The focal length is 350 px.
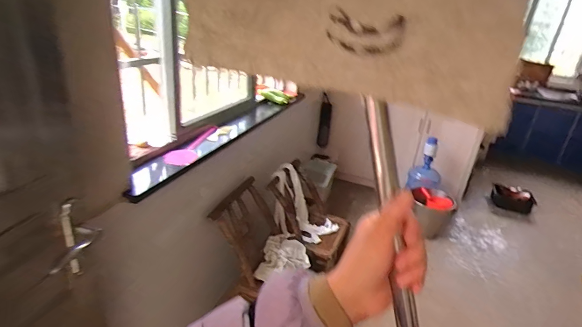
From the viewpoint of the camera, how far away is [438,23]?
10.23 inches

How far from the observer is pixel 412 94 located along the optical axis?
0.930ft

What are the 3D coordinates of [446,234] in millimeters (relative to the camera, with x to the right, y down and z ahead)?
(1091, 497, 2439)

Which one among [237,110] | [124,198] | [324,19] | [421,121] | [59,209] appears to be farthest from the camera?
[421,121]

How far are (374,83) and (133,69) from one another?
1184 mm

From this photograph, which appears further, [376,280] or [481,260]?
[481,260]

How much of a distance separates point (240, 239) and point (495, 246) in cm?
192.3

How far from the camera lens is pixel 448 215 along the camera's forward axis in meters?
2.388

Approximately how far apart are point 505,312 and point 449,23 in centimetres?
218.2

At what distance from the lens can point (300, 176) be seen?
2001 millimetres

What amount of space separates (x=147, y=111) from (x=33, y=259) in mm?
954

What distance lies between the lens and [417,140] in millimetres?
2649

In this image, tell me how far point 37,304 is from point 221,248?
80.5 centimetres

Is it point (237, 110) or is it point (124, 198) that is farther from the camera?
point (237, 110)

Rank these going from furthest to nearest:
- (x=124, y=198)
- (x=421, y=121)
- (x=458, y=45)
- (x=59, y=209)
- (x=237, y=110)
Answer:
(x=421, y=121)
(x=237, y=110)
(x=124, y=198)
(x=59, y=209)
(x=458, y=45)

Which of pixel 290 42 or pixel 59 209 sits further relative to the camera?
pixel 59 209

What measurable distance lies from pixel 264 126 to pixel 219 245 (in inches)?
26.52

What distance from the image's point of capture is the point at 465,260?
229.8 centimetres

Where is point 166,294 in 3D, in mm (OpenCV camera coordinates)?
(-487, 511, 1358)

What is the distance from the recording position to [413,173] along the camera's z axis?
2681 millimetres

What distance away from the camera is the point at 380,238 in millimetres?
302

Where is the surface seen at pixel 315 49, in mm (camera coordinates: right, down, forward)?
(21, -97, 297)

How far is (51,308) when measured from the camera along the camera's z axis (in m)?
0.708
